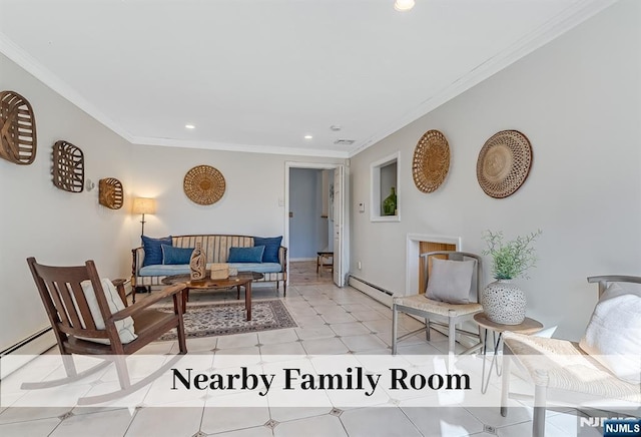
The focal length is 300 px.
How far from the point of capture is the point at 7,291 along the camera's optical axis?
2.16 m

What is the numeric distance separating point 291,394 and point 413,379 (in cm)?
86

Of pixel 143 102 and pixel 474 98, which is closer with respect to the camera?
pixel 474 98

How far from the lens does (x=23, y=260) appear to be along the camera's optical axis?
7.64 ft

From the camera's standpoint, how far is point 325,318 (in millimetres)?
3369

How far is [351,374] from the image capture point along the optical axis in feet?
7.07

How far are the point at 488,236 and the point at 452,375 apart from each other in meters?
1.10

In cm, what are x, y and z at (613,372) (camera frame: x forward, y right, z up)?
(126, 125, -66)

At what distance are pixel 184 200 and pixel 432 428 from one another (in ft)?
14.6

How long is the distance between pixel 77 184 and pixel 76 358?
1.68m

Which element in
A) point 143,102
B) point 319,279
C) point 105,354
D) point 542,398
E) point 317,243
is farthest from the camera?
point 317,243

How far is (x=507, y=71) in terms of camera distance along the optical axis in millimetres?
2232

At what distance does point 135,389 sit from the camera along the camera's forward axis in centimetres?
187

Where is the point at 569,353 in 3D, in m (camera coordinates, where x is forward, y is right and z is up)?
(1.46, 1.23, -0.67)

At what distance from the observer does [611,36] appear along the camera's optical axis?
160 cm

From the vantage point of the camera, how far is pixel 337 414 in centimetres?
173

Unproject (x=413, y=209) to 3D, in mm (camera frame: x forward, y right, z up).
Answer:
(3414, 1070, 98)

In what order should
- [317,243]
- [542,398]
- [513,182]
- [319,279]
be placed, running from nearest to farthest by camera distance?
1. [542,398]
2. [513,182]
3. [319,279]
4. [317,243]

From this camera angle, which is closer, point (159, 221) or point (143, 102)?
point (143, 102)

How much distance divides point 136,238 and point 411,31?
460 cm

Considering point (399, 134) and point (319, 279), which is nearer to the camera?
point (399, 134)

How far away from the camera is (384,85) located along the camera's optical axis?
8.95 feet

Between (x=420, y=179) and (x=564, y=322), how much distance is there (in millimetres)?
1818
